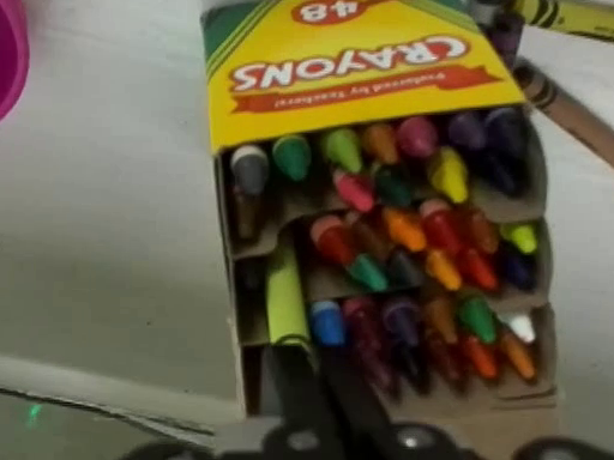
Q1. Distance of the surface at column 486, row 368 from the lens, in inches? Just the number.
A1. 8.4

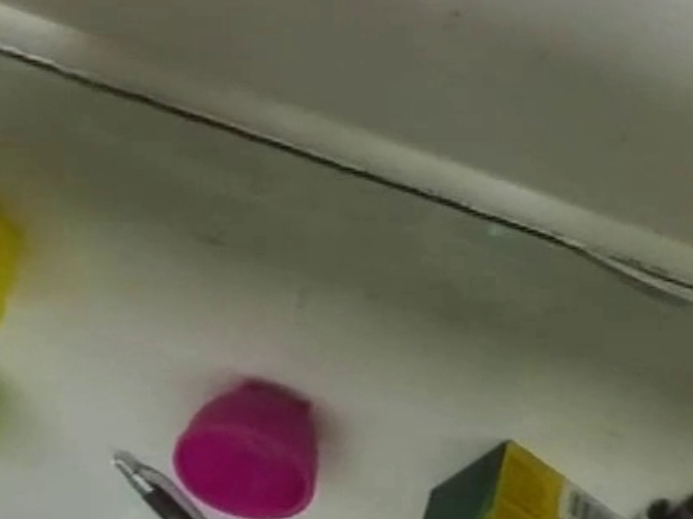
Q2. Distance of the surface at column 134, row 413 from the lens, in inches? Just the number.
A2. 22.4

